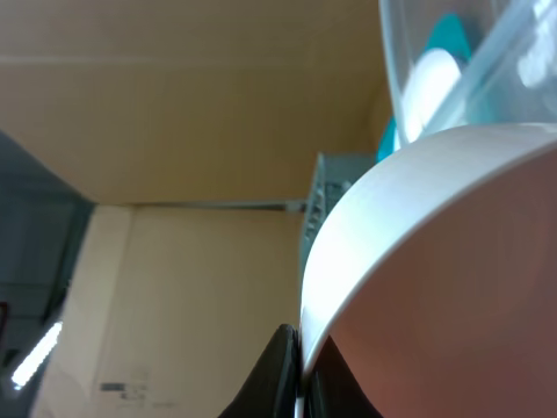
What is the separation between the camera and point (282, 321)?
45.79 inches

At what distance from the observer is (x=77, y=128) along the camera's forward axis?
2.612ft

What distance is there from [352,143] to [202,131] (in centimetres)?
33.0

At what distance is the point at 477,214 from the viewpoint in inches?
4.95

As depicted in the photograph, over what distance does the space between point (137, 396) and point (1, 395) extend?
3.115ft

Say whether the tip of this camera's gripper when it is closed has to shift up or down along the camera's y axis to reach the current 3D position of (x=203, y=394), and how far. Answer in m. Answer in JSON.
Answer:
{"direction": "down", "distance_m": 0.482}

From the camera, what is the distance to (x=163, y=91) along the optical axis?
2.289 feet

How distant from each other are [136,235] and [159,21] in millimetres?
797

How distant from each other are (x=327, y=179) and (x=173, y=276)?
0.72m

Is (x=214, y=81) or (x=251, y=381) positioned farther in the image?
(x=214, y=81)

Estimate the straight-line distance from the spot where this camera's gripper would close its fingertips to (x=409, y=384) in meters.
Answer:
0.07

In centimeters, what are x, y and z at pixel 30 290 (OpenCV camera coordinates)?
(-123.1, 40.8, 193.8)

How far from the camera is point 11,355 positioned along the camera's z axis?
1.65m

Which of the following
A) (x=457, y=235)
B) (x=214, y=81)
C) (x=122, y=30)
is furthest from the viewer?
(x=214, y=81)

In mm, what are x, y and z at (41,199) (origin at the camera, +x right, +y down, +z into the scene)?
(-1302, -55, 2137)

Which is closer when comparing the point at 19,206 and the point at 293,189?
the point at 293,189

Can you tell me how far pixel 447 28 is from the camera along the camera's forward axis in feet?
1.23

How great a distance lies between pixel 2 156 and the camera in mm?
2178

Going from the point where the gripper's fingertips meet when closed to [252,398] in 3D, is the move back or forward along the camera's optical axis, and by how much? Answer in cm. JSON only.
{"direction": "back", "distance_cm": 3.5}

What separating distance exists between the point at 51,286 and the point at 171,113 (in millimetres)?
1627

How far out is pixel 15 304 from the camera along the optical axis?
1.90 metres

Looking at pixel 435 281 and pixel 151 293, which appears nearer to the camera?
pixel 435 281

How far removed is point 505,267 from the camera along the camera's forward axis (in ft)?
0.44

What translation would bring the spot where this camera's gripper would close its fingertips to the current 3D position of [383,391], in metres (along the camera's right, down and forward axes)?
(0.031, 0.029, 0.034)

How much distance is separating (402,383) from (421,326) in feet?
0.07

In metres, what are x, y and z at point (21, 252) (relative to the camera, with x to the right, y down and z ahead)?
(-1.325, 0.225, 2.014)

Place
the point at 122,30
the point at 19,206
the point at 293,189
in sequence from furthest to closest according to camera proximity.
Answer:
the point at 19,206, the point at 293,189, the point at 122,30
